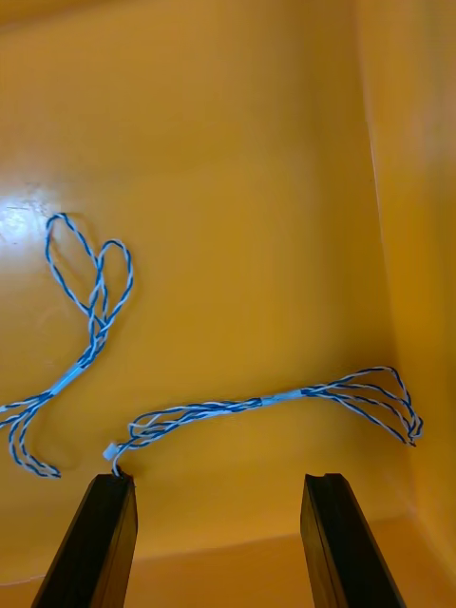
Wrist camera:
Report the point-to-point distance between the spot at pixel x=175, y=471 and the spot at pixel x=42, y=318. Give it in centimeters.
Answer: 10 cm.
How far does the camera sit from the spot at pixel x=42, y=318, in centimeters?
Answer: 18 cm.
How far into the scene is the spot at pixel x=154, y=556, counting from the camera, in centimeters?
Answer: 20 cm.
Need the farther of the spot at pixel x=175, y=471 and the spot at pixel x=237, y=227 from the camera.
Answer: The spot at pixel x=175, y=471.
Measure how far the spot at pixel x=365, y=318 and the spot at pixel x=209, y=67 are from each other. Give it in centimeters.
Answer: 13 cm.
